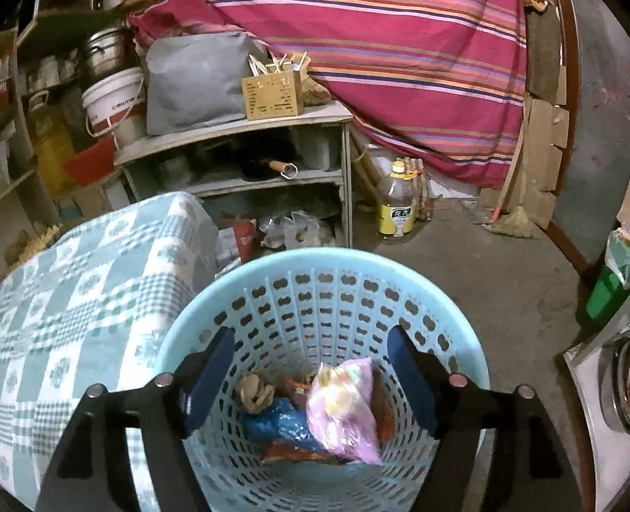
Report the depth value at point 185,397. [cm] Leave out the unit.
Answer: 6.6
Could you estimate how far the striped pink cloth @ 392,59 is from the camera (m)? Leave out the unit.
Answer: 0.757
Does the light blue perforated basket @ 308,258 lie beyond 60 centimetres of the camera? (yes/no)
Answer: No
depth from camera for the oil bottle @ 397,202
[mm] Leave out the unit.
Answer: 965
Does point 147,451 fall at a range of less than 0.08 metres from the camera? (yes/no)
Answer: Yes
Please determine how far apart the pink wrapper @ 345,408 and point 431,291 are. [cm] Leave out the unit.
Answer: 14.0
